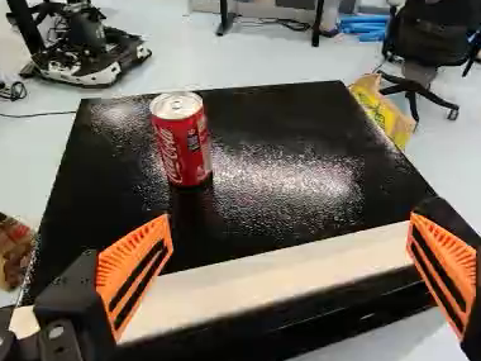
<question>Checking: how far is the red can at pixel [179, 113] from my camera right now?</question>
<answer>About 0.314 m</answer>
<question>How wide is the red can at pixel [179, 113] where the fingers would close on it?</question>
<answer>About 0.056 m</answer>
<question>The red can at pixel [179, 113] — how long is it?</question>
<answer>About 0.111 m</answer>
